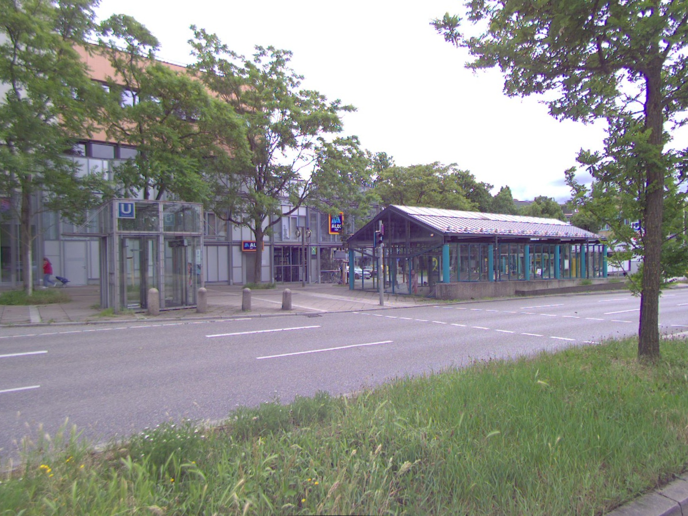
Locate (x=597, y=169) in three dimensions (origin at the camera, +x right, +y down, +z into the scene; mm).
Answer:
(3291, -1108, 5581)

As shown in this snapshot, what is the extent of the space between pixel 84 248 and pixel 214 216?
8.20m

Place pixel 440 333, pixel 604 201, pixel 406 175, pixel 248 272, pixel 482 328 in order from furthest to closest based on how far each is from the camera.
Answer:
pixel 406 175 > pixel 248 272 > pixel 482 328 > pixel 440 333 > pixel 604 201

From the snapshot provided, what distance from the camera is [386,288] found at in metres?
23.3

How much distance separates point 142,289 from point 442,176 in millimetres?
25323

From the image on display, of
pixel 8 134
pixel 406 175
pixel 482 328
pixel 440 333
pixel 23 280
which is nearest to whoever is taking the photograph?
pixel 440 333

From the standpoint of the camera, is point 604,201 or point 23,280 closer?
point 604,201

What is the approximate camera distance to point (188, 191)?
17313mm

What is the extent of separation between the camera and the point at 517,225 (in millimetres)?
25376

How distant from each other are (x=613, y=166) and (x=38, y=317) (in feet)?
44.0

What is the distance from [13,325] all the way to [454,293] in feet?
54.0

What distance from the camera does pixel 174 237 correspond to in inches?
653

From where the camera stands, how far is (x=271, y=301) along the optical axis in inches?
647

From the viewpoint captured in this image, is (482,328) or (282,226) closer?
(482,328)

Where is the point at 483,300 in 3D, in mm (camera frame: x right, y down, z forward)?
(5999, 1761, 18392)

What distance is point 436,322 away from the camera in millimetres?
11018

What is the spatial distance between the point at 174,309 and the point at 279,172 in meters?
12.7

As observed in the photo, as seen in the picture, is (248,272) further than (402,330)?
Yes

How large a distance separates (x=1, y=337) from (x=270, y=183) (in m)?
19.0

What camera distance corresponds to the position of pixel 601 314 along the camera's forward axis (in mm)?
12129

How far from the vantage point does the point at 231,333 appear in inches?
374

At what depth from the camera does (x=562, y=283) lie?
24.8 meters

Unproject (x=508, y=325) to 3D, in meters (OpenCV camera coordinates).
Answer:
(3.95, 1.57, 10.26)
